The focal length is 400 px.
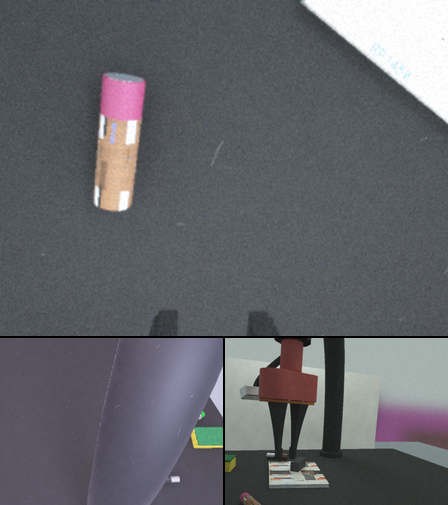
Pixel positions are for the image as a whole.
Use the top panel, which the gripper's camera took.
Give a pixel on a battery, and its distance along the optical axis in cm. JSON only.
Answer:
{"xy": [118, 139], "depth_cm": 20.0}

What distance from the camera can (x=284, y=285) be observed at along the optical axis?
0.859 ft

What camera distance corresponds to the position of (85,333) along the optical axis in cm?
27.0

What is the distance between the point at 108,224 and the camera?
0.240m

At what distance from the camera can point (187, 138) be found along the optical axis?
22.3 cm

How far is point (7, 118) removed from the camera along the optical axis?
214mm
